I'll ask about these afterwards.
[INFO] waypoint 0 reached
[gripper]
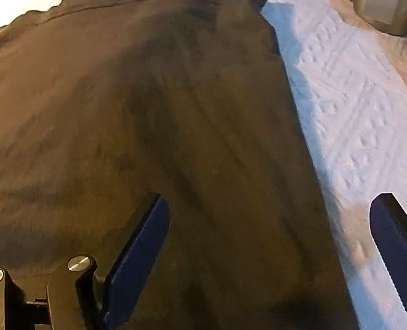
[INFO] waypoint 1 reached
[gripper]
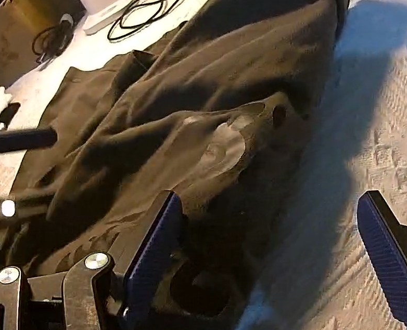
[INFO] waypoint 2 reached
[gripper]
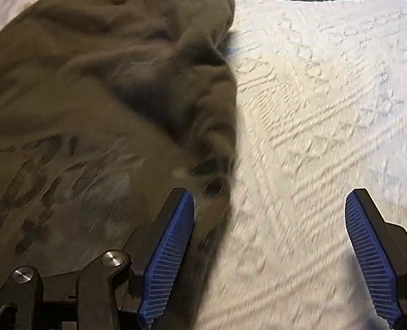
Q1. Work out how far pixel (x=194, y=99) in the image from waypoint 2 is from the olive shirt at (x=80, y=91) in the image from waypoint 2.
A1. 3.1 in

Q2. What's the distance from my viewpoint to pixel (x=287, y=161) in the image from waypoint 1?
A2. 5.9 in

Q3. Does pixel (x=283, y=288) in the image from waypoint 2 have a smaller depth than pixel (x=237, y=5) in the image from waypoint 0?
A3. yep

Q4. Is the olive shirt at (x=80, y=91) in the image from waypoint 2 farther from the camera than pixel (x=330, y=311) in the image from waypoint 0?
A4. yep

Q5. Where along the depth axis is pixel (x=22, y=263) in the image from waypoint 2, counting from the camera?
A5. 4.9 in

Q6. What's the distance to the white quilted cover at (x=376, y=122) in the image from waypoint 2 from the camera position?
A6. 6.1 in

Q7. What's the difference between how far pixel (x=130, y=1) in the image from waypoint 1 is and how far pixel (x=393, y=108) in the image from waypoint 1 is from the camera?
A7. 10.4 in

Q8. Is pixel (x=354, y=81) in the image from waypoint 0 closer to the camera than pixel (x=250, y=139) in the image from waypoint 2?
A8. nope

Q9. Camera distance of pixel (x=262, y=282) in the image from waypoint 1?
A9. 5.5 in

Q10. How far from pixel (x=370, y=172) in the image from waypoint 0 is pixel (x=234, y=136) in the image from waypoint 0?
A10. 3.2 in

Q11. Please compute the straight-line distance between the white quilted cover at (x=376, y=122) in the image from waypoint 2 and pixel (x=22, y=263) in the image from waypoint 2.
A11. 7.5 in

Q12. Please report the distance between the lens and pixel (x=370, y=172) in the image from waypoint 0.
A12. 6.5 in

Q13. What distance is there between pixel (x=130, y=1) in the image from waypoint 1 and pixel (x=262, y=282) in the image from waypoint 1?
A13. 16.3 in

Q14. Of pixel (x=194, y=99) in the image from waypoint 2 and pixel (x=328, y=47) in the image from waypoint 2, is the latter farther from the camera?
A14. yep

